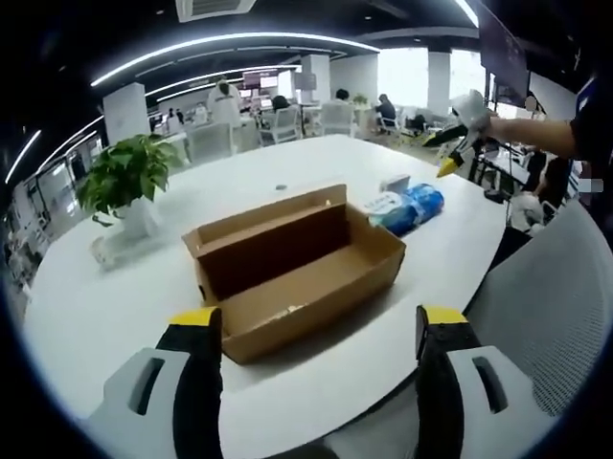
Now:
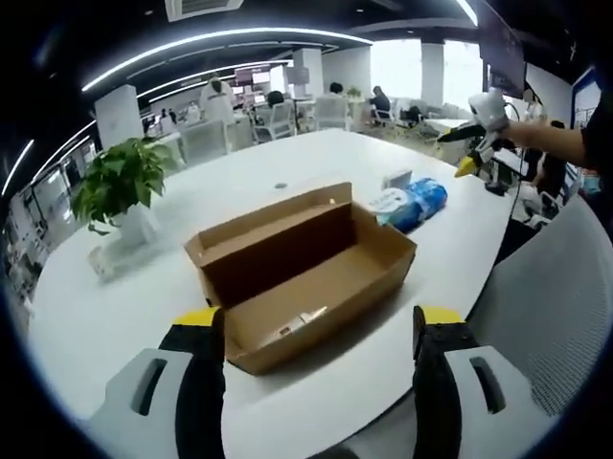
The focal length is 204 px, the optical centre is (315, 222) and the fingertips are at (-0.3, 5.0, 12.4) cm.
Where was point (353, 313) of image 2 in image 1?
[342, 308]
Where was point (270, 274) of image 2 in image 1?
[264, 269]
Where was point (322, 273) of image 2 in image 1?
[314, 270]
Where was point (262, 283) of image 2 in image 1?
[257, 277]
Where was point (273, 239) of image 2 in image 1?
[268, 234]
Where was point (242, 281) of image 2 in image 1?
[237, 273]
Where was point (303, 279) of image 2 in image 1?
[296, 274]
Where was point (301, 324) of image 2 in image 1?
[285, 314]
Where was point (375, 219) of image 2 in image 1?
[368, 220]
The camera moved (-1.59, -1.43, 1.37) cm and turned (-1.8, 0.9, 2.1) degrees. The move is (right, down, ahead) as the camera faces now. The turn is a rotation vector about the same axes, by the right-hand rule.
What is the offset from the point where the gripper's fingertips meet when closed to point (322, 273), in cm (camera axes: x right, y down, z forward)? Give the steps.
Same point in image 1: (314, 270)
Lens distortion: too large to triangulate
Estimated depth ~ 35.4 cm
Right of the camera ~ 1.3 cm
Down from the camera ~ 9.2 cm
From the fingertips = (right, down, depth) - fingertips = (1.3, 9.2, 35.4) - (-0.3, 5.0, 12.4) = (1.6, 4.2, 23.0) cm
Between the fingers? no
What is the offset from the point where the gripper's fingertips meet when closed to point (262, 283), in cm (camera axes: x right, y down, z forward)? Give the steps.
Same point in image 1: (257, 277)
Lens distortion: too large to triangulate
Estimated depth ~ 32.9 cm
Right of the camera ~ -9.0 cm
Down from the camera ~ 10.5 cm
From the fingertips = (right, down, depth) - fingertips = (-9.0, 10.5, 32.9) - (-0.3, 5.0, 12.4) = (-8.7, 5.5, 20.5) cm
Between the fingers? no
